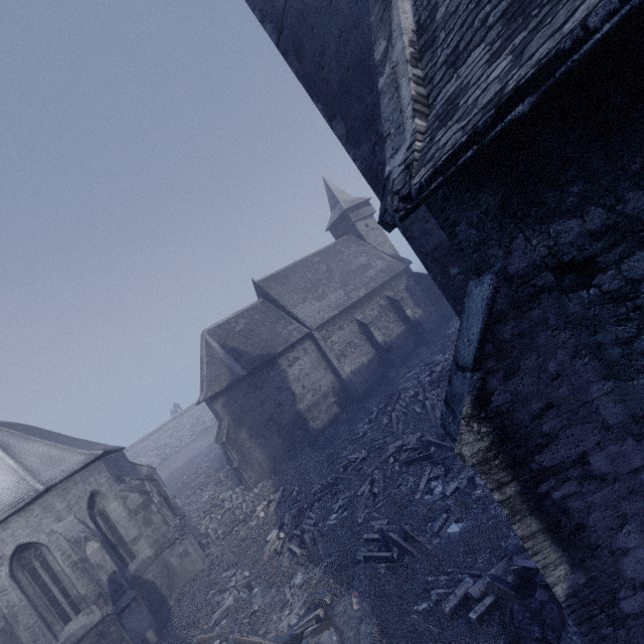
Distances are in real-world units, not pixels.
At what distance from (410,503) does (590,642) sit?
27.4 ft

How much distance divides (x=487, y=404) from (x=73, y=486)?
1729 centimetres

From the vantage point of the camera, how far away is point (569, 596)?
9.98ft

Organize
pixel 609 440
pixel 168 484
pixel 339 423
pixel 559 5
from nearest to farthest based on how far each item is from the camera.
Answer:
pixel 559 5
pixel 609 440
pixel 339 423
pixel 168 484

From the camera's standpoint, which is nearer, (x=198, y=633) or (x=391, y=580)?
(x=391, y=580)

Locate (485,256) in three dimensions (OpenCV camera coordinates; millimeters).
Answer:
(1578, -636, 3107)

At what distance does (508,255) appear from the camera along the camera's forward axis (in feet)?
9.68

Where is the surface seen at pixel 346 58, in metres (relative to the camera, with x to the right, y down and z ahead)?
(0.44, -4.70, 5.75)

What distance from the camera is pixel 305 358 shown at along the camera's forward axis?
24938 millimetres

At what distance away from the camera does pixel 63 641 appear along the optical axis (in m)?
11.8

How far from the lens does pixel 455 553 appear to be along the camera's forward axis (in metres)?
8.16

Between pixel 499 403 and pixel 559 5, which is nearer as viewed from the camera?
pixel 559 5

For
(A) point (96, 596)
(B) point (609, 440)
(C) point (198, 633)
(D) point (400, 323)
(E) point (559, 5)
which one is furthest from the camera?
(D) point (400, 323)

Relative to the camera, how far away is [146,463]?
204ft

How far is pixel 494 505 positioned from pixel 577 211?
895 cm

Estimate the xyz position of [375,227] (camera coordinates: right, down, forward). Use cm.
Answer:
(586, -1024, 3506)

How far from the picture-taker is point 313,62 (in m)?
6.27

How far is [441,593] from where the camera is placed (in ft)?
22.9

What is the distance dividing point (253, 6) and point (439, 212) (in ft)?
22.9

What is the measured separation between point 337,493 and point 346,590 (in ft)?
17.1

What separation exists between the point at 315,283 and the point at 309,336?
5729 millimetres

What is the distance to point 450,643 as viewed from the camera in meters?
6.29

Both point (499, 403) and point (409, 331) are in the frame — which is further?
point (409, 331)
